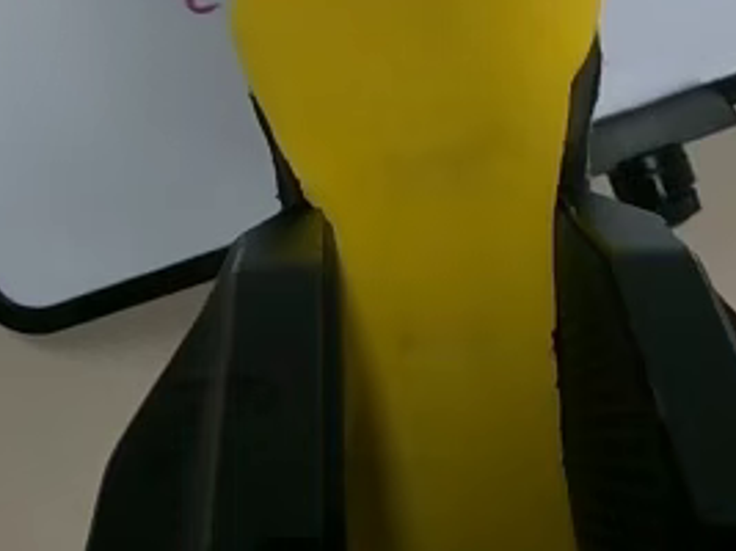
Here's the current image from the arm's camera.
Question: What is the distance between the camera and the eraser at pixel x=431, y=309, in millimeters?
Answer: About 88mm

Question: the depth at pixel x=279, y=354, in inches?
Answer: About 2.8in

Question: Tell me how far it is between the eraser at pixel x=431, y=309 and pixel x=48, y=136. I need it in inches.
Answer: About 5.2in

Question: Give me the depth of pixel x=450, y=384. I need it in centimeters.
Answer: About 8.7cm

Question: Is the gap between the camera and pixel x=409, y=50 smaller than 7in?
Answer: Yes

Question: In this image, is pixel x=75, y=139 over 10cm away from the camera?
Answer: Yes

